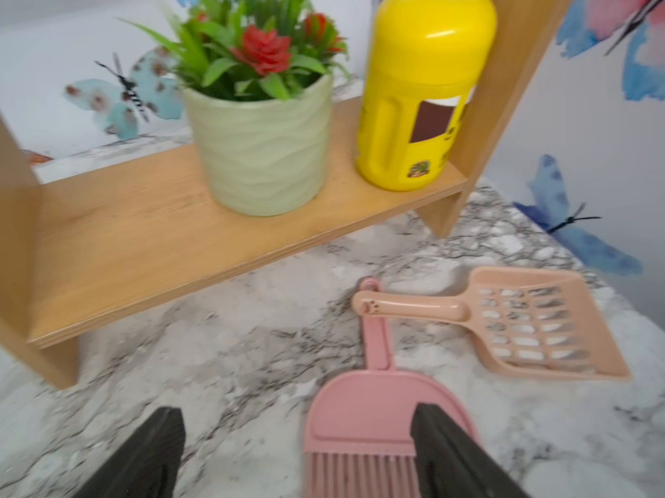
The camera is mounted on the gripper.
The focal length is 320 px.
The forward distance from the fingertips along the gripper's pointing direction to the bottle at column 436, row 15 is 159 mm.
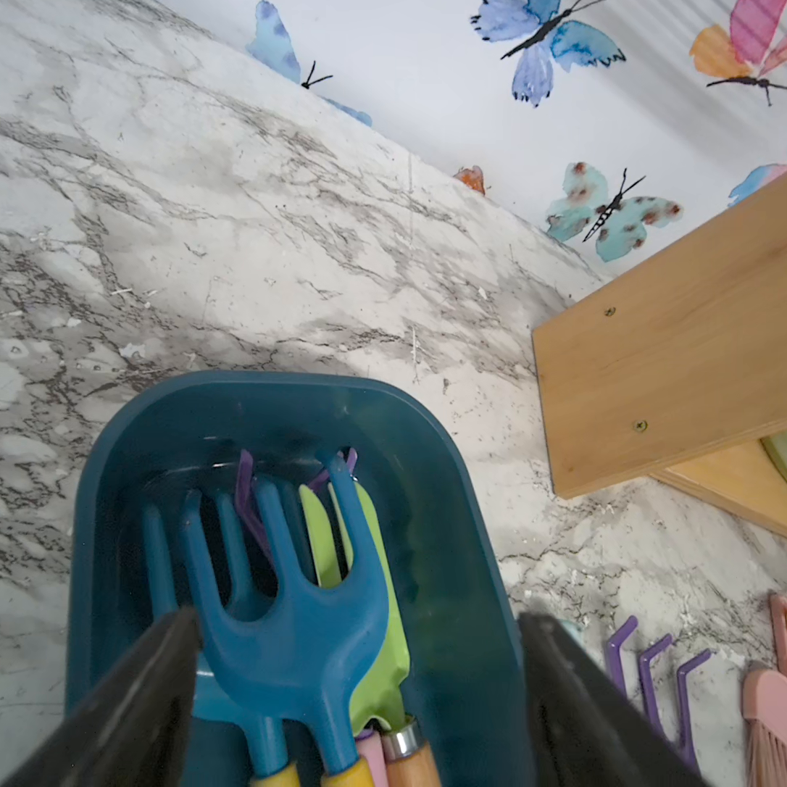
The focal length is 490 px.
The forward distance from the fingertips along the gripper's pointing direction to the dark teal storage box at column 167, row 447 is 115 mm.
